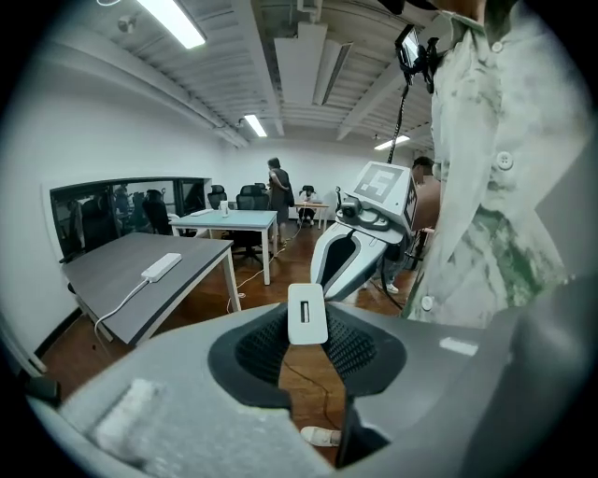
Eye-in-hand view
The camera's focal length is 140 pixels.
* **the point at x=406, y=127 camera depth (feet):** 8
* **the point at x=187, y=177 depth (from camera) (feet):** 8
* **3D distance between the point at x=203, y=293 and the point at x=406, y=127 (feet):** 16
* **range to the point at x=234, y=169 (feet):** 12
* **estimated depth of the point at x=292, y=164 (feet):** 12
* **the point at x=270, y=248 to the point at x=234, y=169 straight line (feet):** 10
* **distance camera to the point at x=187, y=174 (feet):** 7
